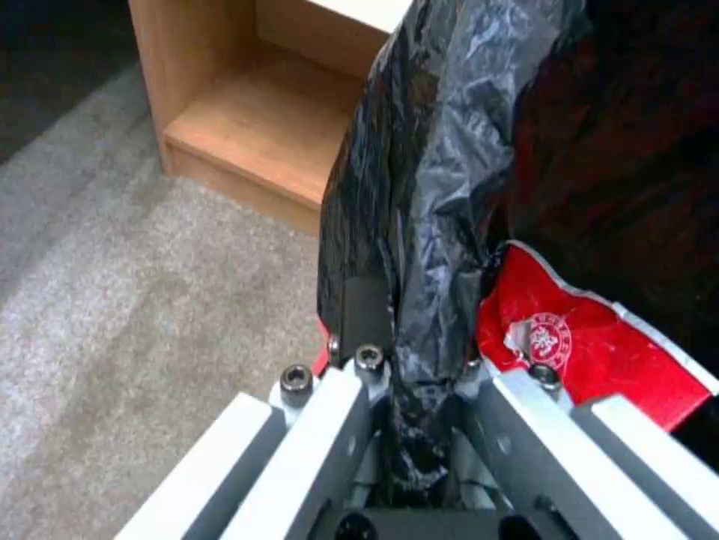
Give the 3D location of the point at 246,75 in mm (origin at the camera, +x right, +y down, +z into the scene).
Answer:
(-206, -271, 678)

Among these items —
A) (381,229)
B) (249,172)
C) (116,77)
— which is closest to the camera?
(381,229)

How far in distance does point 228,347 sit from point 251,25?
502 mm

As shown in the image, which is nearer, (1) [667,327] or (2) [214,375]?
(1) [667,327]

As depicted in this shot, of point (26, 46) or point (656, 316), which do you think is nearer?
point (656, 316)

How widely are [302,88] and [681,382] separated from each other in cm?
63.8

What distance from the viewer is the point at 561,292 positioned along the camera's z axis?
268 millimetres

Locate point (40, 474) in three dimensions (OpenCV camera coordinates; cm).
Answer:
(-33.3, 16.2, 38.0)

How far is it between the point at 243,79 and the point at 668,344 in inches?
26.49

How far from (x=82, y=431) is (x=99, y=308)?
0.127 metres

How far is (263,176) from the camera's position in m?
0.554

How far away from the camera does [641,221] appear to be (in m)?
0.216

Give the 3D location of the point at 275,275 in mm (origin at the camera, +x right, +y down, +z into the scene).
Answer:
(-123, 8, 555)

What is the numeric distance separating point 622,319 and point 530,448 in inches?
8.37

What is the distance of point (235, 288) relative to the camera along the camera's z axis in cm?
53.0

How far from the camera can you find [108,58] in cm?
74.7

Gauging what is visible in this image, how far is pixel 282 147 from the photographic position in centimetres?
59.5

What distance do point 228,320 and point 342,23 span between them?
0.482 metres

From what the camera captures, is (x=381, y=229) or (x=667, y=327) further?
(x=667, y=327)

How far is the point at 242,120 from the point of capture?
0.613 metres

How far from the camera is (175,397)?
1.453ft

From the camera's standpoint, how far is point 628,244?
22.7 cm

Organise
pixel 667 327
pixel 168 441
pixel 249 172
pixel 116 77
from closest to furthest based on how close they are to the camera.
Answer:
pixel 667 327, pixel 168 441, pixel 249 172, pixel 116 77
